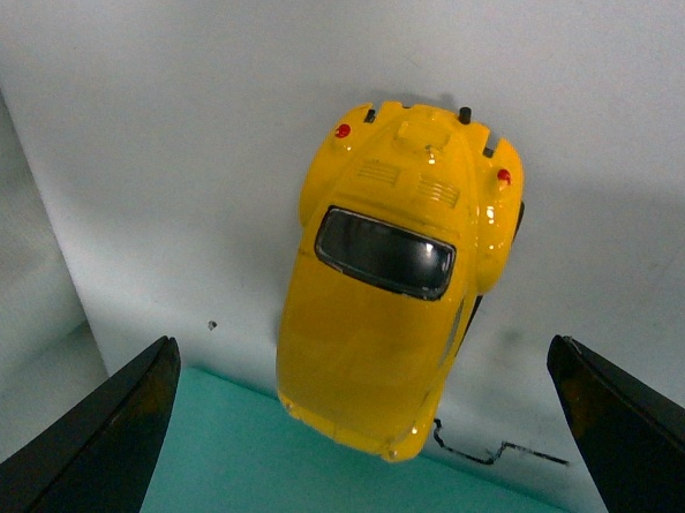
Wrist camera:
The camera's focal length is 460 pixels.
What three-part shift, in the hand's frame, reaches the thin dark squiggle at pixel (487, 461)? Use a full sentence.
The hand-frame displacement from the fingertips to the thin dark squiggle at pixel (487, 461) is 46 millimetres right, 65 millimetres down and 15 millimetres forward.
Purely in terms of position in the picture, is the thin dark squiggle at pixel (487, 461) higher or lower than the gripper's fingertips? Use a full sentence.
The thin dark squiggle at pixel (487, 461) is lower in the picture.
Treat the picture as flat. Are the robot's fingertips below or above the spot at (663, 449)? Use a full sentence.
The robot's fingertips appear above the spot at (663, 449) in the picture.
